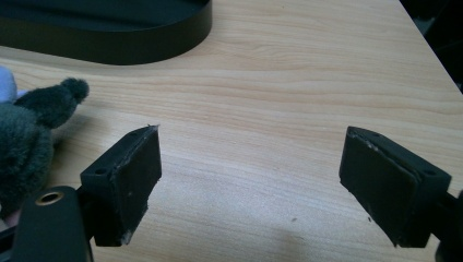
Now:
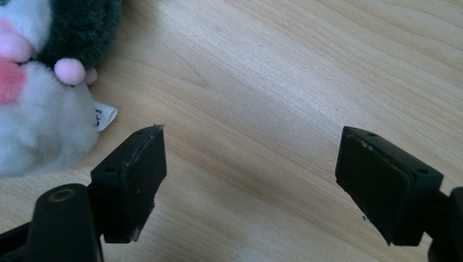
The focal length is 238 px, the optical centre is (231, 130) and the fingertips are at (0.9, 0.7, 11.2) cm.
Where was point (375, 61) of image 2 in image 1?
[295, 120]
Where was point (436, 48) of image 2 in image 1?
[340, 98]
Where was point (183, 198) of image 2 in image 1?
out of view
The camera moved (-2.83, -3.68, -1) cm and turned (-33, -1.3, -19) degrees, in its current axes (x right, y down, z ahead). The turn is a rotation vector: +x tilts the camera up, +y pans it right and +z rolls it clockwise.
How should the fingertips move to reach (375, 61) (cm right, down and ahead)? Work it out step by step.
Match in image 1: (295, 120)
Lens distortion: small
Corrected for the turn = (295, 120) rotated by (33, 1.3, 19) degrees = (339, -6)
Shift in y = -6 − 61 = -67 px
Pixels from centre = -6 − 130 = -136 px
Depth = (focal length × move down − pixels from centre × move ahead) ÷ shift = (238 × (-3.68) − (-136) × (-1)) ÷ (-67) = (-875.84 − 136) ÷ (-67) = -1011.84 ÷ (-67) = 15.1 cm
Right of the camera = (x − centre x) × depth ÷ focal length = (375 − 231) × 15.1 ÷ 238 = 9.1 cm
Down from the camera = (y − centre y) × depth ÷ focal length = (61 − 130) × 15.1 ÷ 238 = -4.4 cm
Offset = (right, down, depth) − fingertips = (9.1, -4.4, 15.1) − (0.9, 0.7, 11.2) = (8.2, -5.1, 3.9) cm
Between the fingers? no
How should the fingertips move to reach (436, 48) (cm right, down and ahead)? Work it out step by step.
Match in image 1: (340, 98)
Lens distortion: small
Corrected for the turn = (340, 98) rotated by (33, 1.3, 19) degrees = (406, -17)
Shift in y = -17 − 48 = -65 px
Pixels from centre = -17 − 130 = -147 px
Depth = (focal length × move down − pixels from centre × move ahead) ÷ shift = (238 × (-3.68) − (-147) × (-1)) ÷ (-65) = (-875.84 − 147) ÷ (-65) = -1022.84 ÷ (-65) = 15.7 cm
Right of the camera ≈ 13.7 cm
Down from the camera ≈ -5.5 cm
Offset = (right, down, depth) − fingertips = (13.7, -5.5, 15.7) − (0.9, 0.7, 11.2) = (12.8, -6.2, 4.5) cm
Between the fingers? no
